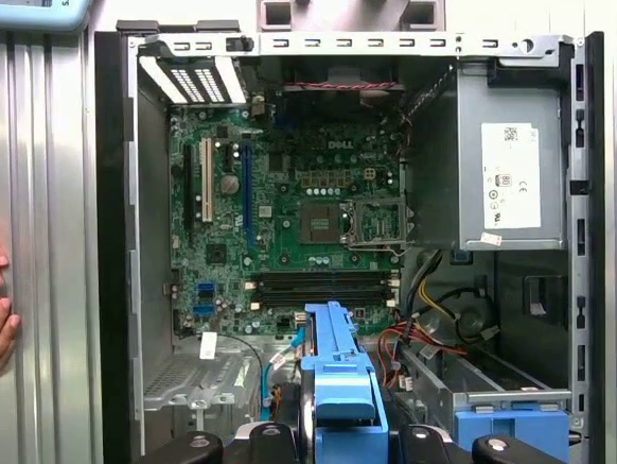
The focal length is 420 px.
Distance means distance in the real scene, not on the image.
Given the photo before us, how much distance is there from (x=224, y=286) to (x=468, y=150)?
0.896 feet

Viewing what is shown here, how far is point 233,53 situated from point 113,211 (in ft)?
0.451

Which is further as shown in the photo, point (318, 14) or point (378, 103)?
point (318, 14)

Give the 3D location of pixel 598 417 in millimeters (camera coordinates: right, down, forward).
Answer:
(212, 136, 301)

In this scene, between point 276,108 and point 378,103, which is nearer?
point 378,103

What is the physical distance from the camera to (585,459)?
305mm

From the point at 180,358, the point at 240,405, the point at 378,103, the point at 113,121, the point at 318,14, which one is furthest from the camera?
the point at 318,14

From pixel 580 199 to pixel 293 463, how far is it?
11.84 inches

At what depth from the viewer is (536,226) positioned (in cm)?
31.2

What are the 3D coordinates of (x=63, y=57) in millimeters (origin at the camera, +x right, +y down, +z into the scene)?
(-271, -192, 460)

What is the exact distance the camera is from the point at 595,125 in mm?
298

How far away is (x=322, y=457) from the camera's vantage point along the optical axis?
0.111 meters

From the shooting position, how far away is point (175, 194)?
44.3 centimetres

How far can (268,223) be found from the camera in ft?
1.466

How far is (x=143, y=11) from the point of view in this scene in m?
0.463

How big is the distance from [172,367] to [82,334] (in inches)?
5.40

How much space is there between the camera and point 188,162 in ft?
1.430

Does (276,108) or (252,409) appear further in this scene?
(276,108)

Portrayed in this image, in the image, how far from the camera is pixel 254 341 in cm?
45.1

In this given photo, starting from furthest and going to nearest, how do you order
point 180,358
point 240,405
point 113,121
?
1. point 180,358
2. point 240,405
3. point 113,121

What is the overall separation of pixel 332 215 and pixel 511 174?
0.611 feet

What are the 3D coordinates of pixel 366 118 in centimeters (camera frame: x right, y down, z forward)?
(5.3, -10.4, 38.8)

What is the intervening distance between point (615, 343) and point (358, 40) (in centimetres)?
45.0
